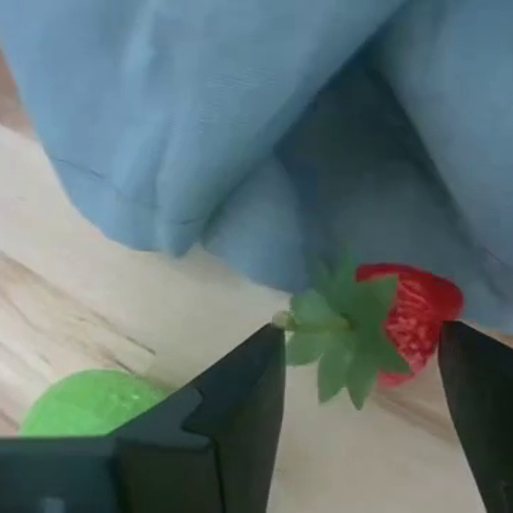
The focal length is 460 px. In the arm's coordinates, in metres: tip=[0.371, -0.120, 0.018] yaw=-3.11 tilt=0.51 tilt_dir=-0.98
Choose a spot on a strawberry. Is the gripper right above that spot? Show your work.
Strawberry: pixel (402, 324)
Where the gripper would land: (369, 336)
Error right in the image ≈ 0.009 m
Error up in the image ≈ 0.004 m
Image right, in the arm's axes = (cos(yaw), sin(yaw)) = (cos(-3.11), sin(-3.11)) = (-1.000, -0.032)
Image up, in the arm's axes = (-sin(yaw), cos(yaw)) = (0.032, -1.000)
Move = error right × image right + error up × image up = 0.009 × (-1.000, -0.032) + 0.004 × (0.032, -1.000) = (-0.009, -0.004) m
Goal = tip + move = (0.371, -0.120) + (-0.009, -0.004) = (0.362, -0.124) m
Length of the move = √((-0.009)² + (-0.004)²) = 0.010 m
Lined up (within 0.02 m)? 0.010 < 0.02, so yes
